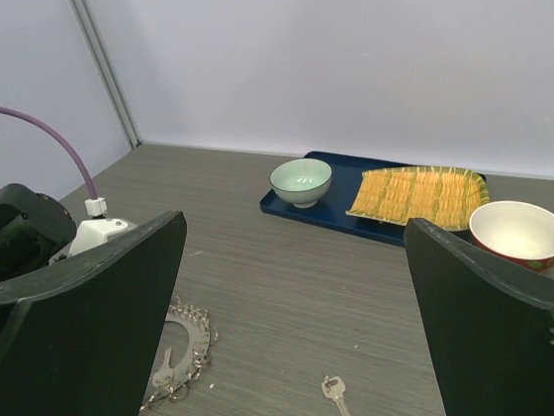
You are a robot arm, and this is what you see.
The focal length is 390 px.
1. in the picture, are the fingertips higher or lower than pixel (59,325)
Higher
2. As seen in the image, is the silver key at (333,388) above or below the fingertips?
Below
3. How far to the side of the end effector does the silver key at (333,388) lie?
Right 4.0cm
